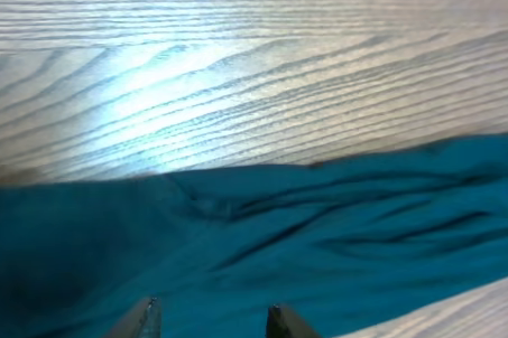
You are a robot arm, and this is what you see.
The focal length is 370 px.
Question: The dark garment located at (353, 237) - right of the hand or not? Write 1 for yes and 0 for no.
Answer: 1

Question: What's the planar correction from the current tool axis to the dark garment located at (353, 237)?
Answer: 121 millimetres to the right / 108 millimetres down

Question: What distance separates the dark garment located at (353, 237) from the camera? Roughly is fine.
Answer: 320 millimetres

